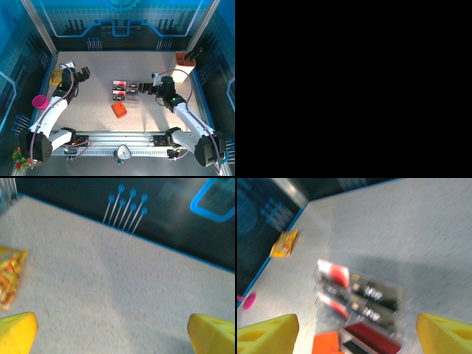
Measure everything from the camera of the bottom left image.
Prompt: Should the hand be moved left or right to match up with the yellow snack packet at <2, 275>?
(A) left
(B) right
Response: (A) left

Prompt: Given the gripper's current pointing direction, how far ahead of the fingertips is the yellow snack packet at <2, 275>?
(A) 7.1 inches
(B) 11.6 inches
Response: (A) 7.1 inches

